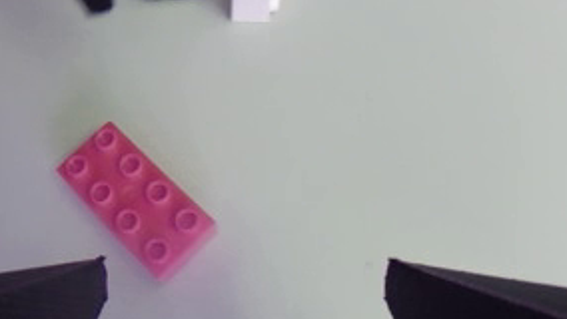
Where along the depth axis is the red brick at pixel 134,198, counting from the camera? Estimated at 166 millimetres.
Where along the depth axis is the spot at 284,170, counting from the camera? Estimated at 198 millimetres.
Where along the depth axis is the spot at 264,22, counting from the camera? Estimated at 226 millimetres.
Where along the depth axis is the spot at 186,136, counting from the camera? Estimated at 199 millimetres.
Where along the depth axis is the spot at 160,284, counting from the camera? Estimated at 175 millimetres.
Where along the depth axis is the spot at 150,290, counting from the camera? Estimated at 173 millimetres.
